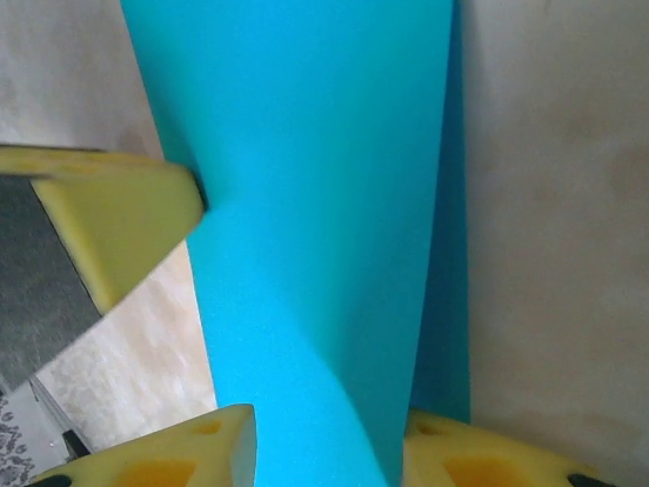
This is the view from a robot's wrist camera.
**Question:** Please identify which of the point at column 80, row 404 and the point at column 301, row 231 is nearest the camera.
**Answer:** The point at column 301, row 231.

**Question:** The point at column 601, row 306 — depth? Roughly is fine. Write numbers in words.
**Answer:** Sixty-four millimetres.

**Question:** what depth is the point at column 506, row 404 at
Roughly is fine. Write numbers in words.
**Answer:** Eighty millimetres.

